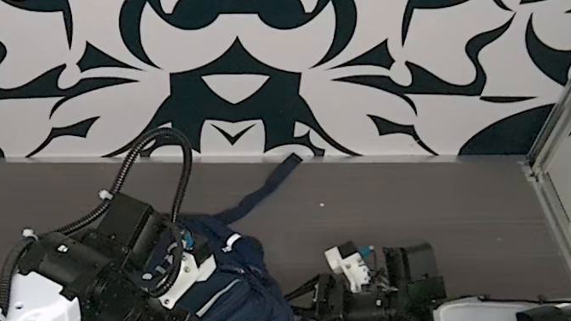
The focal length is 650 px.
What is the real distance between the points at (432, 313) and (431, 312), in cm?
0.4
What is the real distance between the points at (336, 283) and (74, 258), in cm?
43.4
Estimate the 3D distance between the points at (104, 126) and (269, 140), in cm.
31.9
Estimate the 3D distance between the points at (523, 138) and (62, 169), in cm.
89.8
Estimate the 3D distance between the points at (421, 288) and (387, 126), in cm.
50.3
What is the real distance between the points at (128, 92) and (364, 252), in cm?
51.8
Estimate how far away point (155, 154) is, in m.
1.283
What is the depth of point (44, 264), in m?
0.570
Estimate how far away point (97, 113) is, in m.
1.220
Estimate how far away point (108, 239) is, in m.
0.638
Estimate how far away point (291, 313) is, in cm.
85.9
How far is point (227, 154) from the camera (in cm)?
128.5
